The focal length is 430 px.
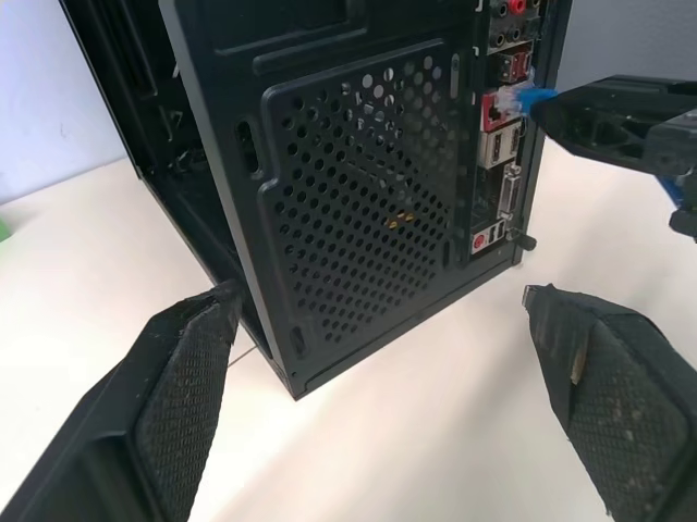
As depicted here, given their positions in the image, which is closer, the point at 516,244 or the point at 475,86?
the point at 475,86

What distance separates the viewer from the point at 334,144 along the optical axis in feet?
0.57

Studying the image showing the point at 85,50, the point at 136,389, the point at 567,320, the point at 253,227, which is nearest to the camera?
the point at 136,389

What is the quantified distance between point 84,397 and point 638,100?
185mm

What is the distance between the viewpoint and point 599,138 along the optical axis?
0.526ft

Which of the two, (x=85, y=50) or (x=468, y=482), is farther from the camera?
(x=85, y=50)

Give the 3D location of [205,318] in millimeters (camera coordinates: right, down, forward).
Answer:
(-27, 11, 82)

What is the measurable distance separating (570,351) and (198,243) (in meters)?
0.33

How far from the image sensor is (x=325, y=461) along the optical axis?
0.712 feet

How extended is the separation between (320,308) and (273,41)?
0.12m

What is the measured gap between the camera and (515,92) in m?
0.22

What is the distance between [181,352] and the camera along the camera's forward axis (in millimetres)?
71

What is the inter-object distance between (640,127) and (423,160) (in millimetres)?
90

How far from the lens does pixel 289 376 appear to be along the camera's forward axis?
0.751 feet

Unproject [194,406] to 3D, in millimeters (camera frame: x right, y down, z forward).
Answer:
(-27, 25, 75)

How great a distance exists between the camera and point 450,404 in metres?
0.24

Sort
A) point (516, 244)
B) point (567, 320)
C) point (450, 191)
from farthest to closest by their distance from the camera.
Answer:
point (516, 244) → point (450, 191) → point (567, 320)

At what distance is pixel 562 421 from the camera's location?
0.09 meters

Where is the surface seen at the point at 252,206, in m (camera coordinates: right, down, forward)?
(-0.037, -0.022, 0.168)

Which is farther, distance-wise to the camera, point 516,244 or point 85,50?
point 85,50

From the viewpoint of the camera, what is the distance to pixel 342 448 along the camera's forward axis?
8.71 inches

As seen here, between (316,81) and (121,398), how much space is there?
5.16 inches
